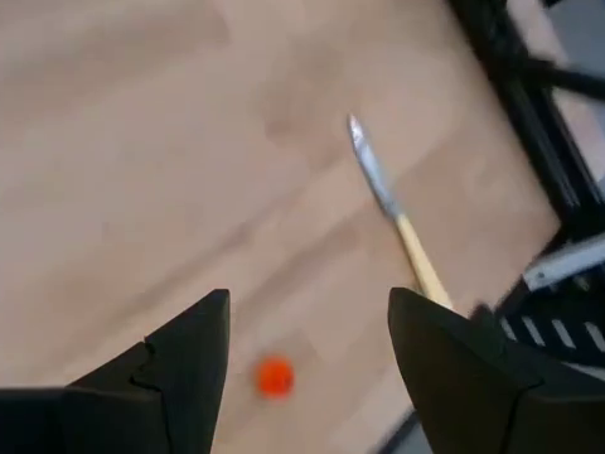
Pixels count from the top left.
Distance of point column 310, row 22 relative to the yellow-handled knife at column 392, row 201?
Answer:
Roughly 7.5in
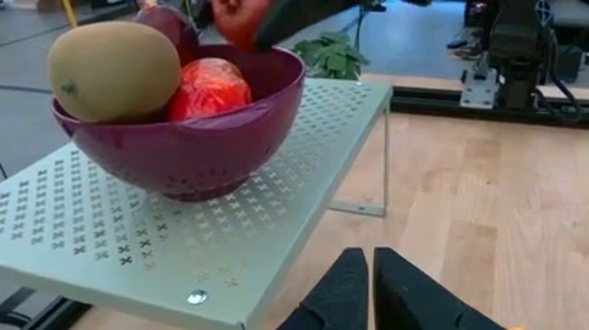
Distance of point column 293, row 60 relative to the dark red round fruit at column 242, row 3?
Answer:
Roughly 2.6in
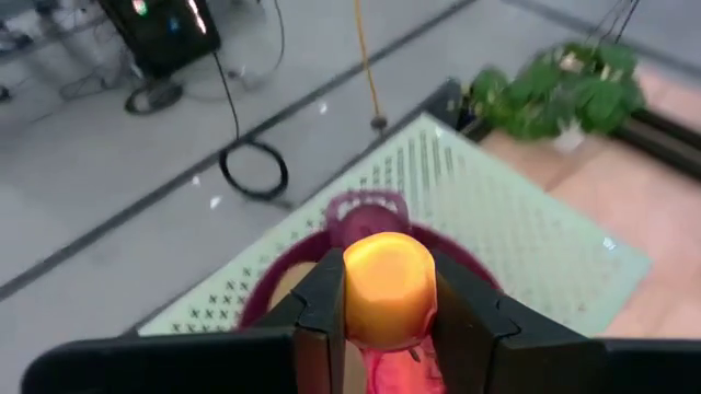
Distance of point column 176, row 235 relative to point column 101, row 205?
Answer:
Roughly 18.2in
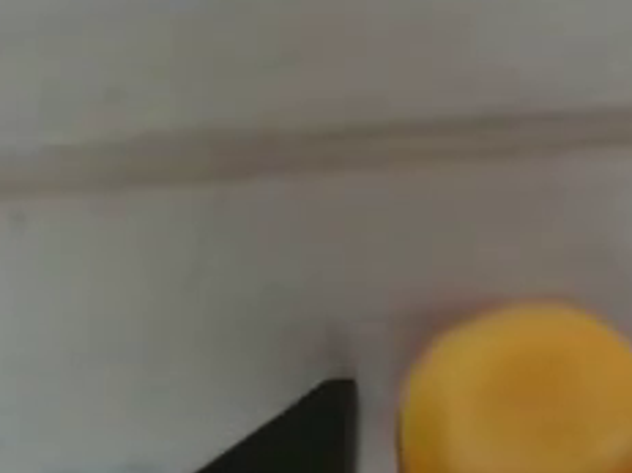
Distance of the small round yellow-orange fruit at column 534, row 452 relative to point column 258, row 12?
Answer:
Roughly 2.1in
